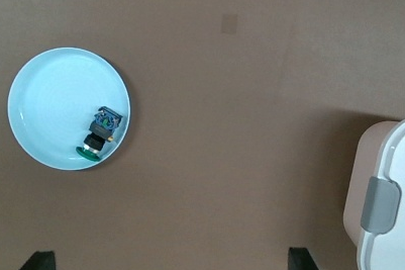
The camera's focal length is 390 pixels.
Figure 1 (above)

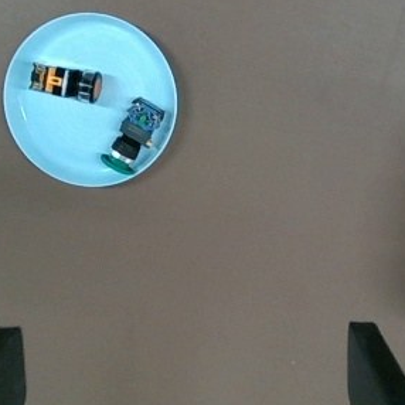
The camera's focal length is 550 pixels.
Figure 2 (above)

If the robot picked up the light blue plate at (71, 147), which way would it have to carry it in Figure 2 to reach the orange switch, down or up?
up
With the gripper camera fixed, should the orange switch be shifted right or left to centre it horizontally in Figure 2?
right
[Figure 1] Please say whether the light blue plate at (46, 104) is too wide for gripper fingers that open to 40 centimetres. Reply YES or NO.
NO
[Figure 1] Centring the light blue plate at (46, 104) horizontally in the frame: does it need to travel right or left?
right
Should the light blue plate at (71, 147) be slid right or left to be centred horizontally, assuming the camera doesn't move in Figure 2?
right
